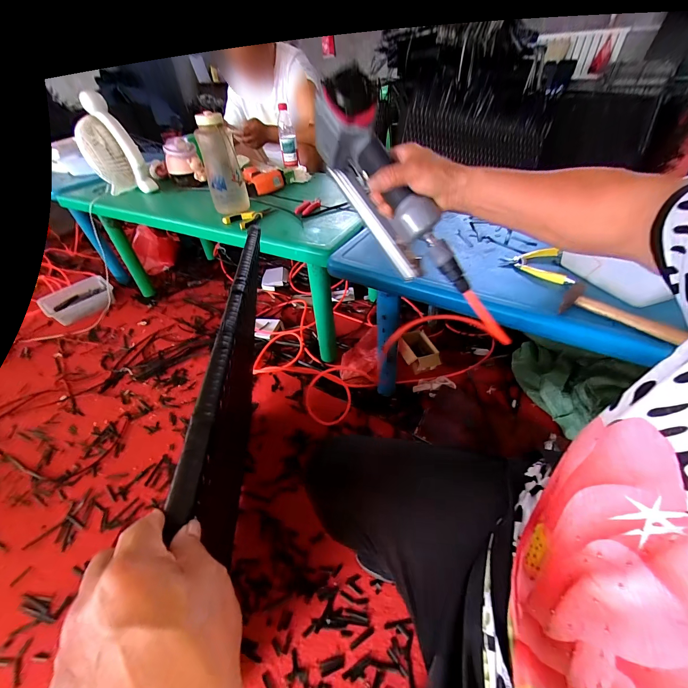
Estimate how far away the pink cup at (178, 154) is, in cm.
113.3
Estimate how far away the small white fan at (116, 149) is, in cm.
106.2
